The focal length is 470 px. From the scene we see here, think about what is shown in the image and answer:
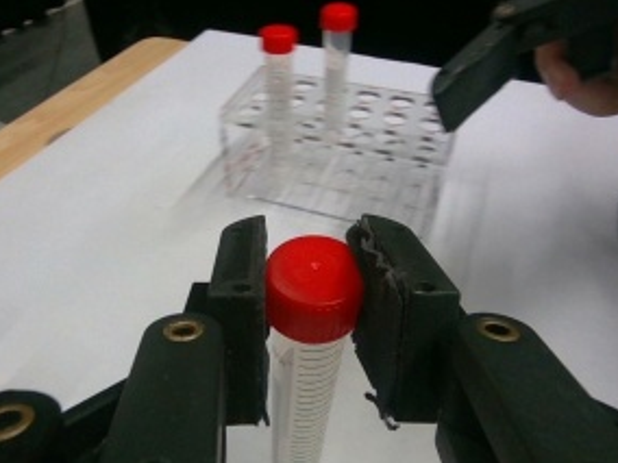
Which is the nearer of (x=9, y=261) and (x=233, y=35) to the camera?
(x=9, y=261)

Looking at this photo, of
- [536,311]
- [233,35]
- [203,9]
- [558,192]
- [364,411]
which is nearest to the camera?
[364,411]

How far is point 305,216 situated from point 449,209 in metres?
0.108

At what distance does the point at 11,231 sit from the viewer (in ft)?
1.095

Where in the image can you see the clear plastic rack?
(338, 153)

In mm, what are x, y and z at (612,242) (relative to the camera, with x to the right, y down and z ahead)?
(208, 8, 344)

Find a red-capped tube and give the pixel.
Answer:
(307, 357)

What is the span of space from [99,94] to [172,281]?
32.3 centimetres

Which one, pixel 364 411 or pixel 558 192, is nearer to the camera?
pixel 364 411

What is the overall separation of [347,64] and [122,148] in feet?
0.698

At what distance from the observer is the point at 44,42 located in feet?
6.692

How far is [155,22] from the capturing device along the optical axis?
142.9cm

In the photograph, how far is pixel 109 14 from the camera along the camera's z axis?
1350 mm

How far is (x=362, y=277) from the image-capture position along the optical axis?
8.6cm

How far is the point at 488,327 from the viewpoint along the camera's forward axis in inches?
2.86

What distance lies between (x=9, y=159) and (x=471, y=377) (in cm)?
48.5

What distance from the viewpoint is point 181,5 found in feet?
4.483

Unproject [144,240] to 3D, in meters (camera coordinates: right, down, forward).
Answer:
(-0.119, 0.006, 0.333)

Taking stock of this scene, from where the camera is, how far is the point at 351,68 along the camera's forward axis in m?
0.531
